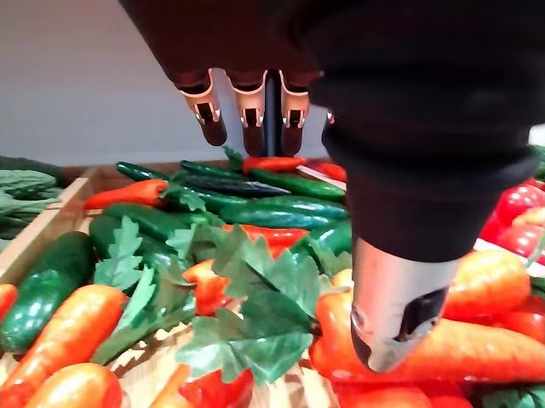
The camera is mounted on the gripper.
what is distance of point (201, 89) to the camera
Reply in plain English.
Approximately 5.2 inches.
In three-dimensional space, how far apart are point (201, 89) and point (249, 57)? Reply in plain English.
Best guess: 2.7 inches.
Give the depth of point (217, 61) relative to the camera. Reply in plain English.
It's roughly 3.0 inches from the lens.
